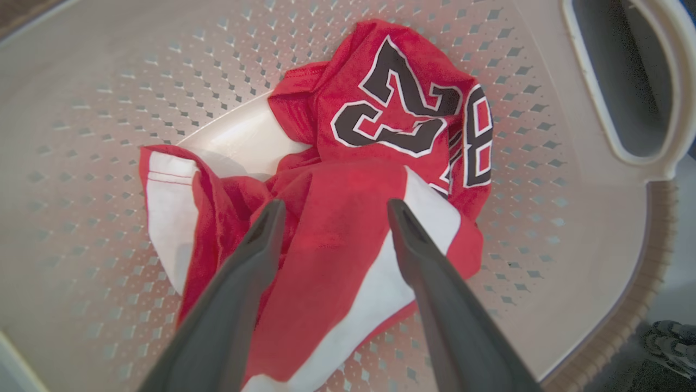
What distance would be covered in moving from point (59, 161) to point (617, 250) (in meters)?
0.29

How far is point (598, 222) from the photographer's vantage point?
0.454 ft

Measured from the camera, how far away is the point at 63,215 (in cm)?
13.0

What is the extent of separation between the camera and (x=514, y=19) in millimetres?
139

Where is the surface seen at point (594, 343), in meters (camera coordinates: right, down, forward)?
(0.108, 0.068, 0.110)

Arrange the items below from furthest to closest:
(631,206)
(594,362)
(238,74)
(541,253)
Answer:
(238,74) → (541,253) → (631,206) → (594,362)

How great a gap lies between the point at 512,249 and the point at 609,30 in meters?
0.13

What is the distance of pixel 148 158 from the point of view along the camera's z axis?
182 mm

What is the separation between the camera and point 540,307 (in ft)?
0.45

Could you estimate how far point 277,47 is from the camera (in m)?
0.18

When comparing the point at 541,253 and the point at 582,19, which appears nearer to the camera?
the point at 582,19

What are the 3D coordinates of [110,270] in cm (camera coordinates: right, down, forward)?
(-13.9, 4.8, 14.8)

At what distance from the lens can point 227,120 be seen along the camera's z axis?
21.2 cm

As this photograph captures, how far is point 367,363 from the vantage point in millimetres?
160

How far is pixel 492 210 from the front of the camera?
0.20 meters

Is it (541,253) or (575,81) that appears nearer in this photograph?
(575,81)

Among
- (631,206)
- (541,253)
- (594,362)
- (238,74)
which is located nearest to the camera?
(594,362)

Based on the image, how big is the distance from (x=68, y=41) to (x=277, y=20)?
3.93 inches

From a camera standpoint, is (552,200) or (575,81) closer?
(575,81)

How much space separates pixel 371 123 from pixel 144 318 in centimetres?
18.7

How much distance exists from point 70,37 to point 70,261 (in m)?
0.11

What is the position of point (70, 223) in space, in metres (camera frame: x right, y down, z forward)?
(-0.148, 0.018, 0.133)

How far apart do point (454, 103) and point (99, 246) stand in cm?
23.4
